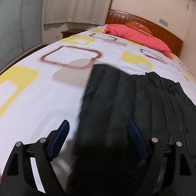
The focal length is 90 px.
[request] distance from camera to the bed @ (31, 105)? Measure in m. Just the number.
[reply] 0.166
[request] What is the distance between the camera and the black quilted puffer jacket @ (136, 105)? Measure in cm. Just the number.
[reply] 17.7
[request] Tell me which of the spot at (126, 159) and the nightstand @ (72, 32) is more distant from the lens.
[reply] nightstand @ (72, 32)
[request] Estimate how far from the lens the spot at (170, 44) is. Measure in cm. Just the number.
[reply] 97.9
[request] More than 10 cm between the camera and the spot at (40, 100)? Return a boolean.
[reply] True
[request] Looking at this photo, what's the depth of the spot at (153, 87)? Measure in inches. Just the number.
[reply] 9.2
